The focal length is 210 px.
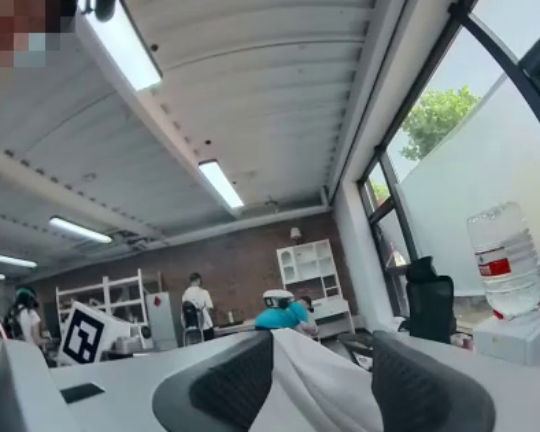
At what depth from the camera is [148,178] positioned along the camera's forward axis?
3.127 meters

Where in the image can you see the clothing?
(335, 405)

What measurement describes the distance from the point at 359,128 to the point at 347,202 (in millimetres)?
1498

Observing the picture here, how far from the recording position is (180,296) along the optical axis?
465.7 centimetres

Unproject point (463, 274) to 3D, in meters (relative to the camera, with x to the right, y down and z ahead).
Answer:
(1.732, 0.529, 1.320)

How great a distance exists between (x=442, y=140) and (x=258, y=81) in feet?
5.879

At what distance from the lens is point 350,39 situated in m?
1.447

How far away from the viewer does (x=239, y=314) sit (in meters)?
4.325

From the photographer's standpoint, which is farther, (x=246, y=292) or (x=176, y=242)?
(x=176, y=242)

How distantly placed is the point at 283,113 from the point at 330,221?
9.478 ft

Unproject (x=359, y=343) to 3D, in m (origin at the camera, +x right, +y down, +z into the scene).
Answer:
(0.780, 1.179, 1.577)

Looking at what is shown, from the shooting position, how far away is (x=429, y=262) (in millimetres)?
1114

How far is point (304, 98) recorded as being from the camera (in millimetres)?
2113

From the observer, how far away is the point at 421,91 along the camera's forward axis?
4.790ft

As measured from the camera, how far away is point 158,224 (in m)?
4.811

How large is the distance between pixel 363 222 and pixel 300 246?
1.527 m

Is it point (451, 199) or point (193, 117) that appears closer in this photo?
point (451, 199)

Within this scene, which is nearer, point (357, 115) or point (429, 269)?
point (429, 269)
